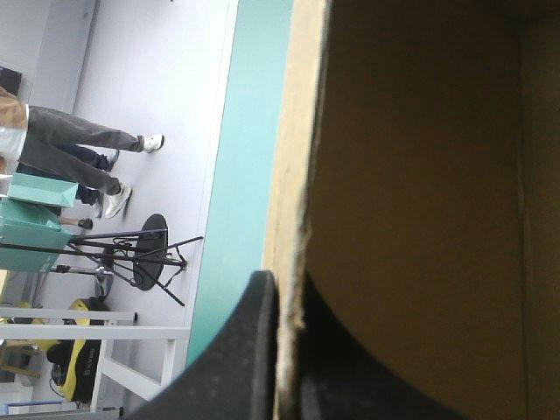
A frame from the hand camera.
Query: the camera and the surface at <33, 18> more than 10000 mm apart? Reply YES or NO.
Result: NO
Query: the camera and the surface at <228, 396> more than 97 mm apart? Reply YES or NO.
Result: NO
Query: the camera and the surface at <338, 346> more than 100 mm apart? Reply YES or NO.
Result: NO
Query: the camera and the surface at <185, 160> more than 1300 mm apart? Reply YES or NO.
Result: YES
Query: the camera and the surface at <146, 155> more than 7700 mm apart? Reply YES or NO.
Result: NO
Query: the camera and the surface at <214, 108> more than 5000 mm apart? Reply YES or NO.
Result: NO
